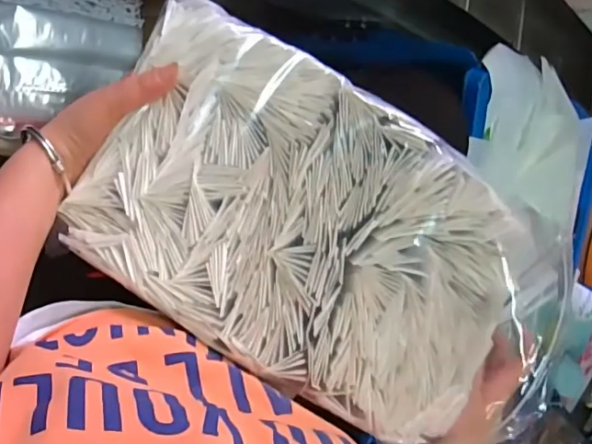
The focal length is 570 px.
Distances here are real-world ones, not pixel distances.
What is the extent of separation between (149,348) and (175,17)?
226 millimetres

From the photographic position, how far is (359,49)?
68.1 centimetres

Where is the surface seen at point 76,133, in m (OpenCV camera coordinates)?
(-0.144, -0.062, 0.359)

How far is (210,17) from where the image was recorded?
37.1 cm

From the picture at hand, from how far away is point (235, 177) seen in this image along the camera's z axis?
37.6 centimetres

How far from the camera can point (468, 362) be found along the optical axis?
405 mm

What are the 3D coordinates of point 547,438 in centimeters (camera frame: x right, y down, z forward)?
(53.0, 38.3, 98.9)

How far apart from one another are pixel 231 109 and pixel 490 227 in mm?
194

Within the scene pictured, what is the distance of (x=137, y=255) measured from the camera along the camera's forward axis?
366 mm

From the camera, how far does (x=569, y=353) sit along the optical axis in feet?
3.270

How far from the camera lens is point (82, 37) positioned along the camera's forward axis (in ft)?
2.101

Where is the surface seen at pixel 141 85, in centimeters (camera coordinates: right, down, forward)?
(-9.7, -9.1, 35.8)

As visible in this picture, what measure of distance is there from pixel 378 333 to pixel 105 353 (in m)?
0.181

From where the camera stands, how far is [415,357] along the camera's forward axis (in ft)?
1.258

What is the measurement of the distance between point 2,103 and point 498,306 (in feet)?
1.887

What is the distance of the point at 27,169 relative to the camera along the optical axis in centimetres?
33.5
